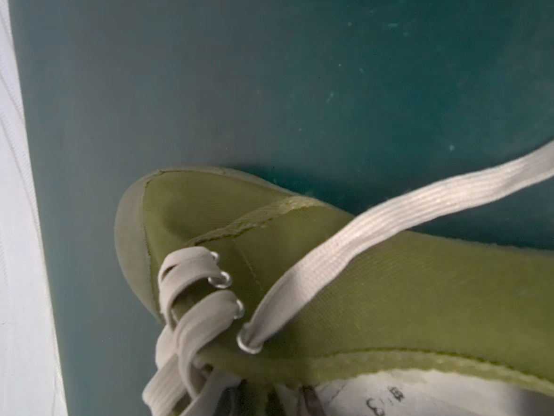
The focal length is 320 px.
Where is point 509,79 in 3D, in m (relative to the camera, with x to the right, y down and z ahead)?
(0.080, -0.041, 0.114)

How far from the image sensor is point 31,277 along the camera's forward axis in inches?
13.13

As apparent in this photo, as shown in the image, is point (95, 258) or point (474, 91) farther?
point (95, 258)

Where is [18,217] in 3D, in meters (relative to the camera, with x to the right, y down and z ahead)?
(-0.277, 0.010, 0.330)

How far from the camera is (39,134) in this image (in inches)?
11.28

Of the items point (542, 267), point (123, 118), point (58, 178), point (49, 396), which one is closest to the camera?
point (542, 267)

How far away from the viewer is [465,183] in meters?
0.121

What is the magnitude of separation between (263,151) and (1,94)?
312 millimetres

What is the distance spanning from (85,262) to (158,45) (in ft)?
0.610

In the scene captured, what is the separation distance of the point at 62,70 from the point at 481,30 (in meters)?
0.281

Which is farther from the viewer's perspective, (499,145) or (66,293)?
(66,293)

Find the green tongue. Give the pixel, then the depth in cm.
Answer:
(267, 410), 8.9 cm

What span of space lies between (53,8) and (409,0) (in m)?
0.263

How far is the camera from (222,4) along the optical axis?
17.0 cm

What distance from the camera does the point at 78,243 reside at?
0.910ft

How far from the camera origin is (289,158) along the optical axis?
0.526 feet

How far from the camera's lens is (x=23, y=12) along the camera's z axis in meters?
0.272

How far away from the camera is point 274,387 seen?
8.9 centimetres
